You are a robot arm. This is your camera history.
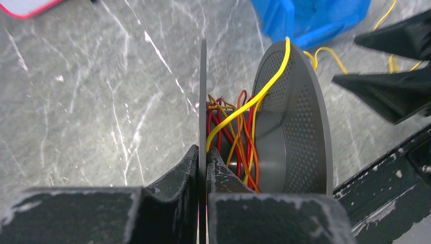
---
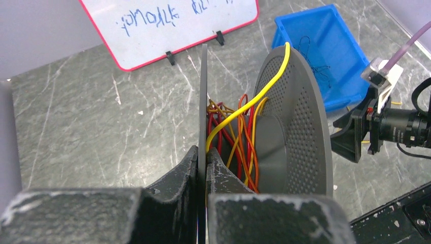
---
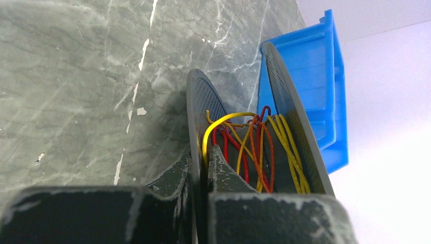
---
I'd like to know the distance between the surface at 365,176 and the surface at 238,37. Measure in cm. Best guess: 55.3 cm.
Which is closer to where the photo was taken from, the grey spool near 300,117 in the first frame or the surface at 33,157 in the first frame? The nearer one is the grey spool near 300,117 in the first frame.
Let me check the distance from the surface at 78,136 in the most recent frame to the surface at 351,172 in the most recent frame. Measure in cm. roughly 70.2 cm
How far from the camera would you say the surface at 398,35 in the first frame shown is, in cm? Maybe 23.3 cm.
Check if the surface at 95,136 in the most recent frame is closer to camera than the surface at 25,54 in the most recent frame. nope
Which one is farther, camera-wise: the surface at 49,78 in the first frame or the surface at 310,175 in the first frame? I'd go with the surface at 49,78 in the first frame.
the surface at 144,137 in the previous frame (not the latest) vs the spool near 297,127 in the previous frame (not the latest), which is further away The farther one is the surface at 144,137 in the previous frame (not the latest).
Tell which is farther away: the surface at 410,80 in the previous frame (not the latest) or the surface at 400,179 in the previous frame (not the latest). My answer is the surface at 410,80 in the previous frame (not the latest).
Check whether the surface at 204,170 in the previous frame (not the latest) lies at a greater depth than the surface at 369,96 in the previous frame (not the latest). nope
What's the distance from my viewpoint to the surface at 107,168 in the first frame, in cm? It's roughly 38.2 cm from the lens.
